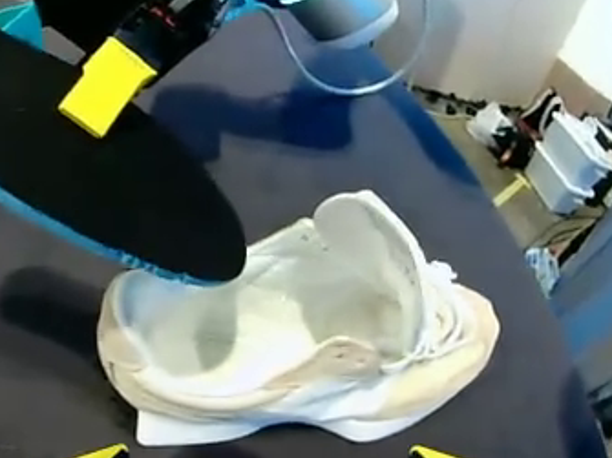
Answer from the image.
(1) Taking 14 cm as the threshold, is the point at (335, 416) beyond it from the camera? Yes or no?
Solution: yes
(2) Check whether the distance from the camera to the point at (583, 210) exceeds 400 cm. Yes or no?
Solution: no
(3) camera to the point at (205, 278) distance pls
Tell me briefly.
Solution: Close to 13.5 cm.
